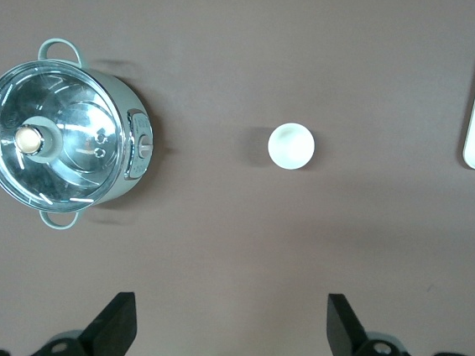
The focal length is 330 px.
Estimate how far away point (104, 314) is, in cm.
13.0
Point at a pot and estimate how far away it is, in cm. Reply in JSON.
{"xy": [75, 111], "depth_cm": 58.5}
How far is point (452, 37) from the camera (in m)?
0.578
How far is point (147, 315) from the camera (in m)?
0.711
